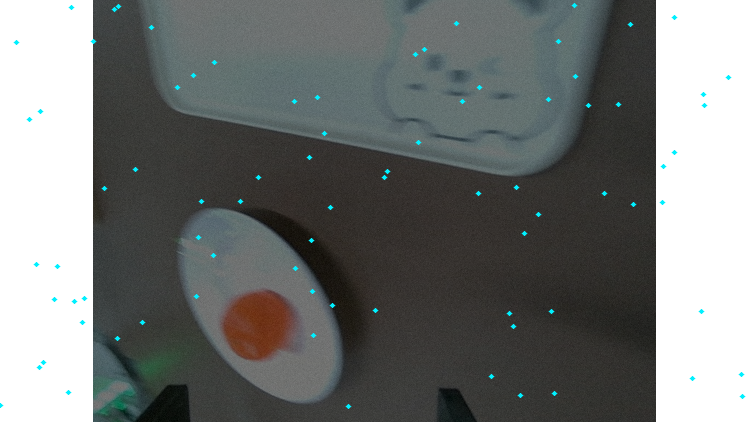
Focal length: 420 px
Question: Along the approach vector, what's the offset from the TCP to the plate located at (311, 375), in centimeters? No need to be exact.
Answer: approx. 24 centimetres

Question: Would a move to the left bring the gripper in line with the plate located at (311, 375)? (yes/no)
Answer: yes

